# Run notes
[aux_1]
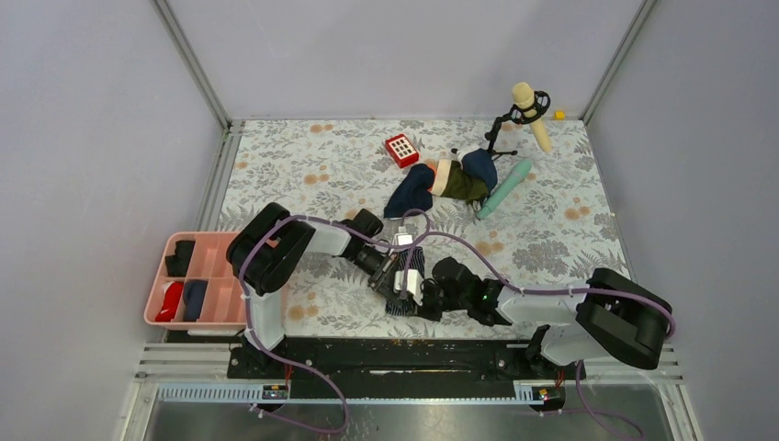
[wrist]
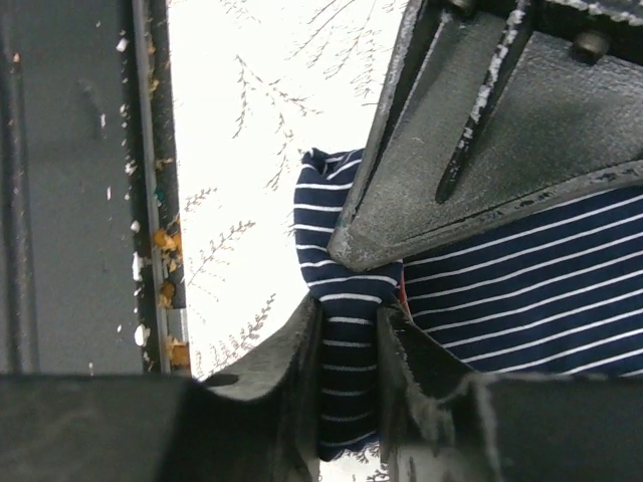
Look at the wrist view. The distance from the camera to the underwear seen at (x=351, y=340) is 0.125m.
